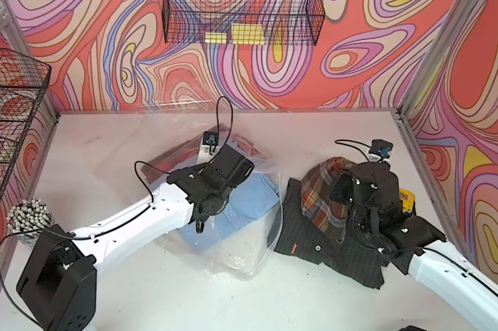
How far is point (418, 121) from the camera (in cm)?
120.6
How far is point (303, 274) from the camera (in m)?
0.89
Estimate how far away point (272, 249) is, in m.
0.89
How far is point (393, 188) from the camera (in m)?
0.59
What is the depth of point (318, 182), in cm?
88.7
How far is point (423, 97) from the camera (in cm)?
118.5
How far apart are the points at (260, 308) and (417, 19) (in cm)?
87.9
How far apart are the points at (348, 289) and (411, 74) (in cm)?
71.1
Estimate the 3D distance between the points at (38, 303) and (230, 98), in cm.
90.2
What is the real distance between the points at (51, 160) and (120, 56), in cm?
38.3
